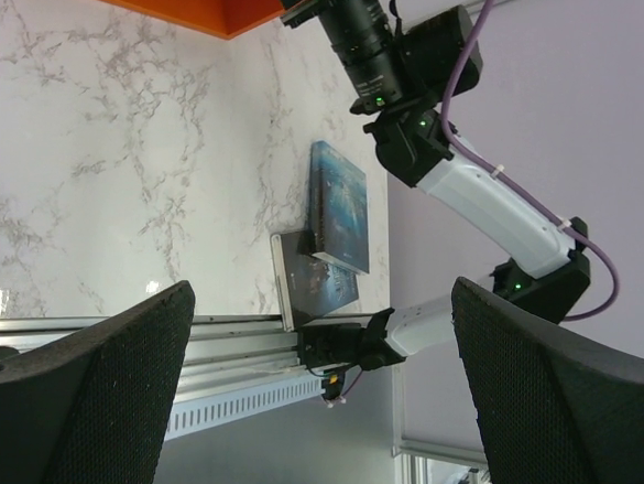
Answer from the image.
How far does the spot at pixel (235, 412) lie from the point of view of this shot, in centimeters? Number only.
58.3

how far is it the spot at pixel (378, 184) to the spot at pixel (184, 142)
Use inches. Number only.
21.8

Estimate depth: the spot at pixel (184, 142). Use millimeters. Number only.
553

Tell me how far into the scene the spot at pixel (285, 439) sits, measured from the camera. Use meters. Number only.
0.663

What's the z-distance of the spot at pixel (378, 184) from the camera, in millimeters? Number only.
1014

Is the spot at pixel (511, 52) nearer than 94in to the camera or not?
Yes.

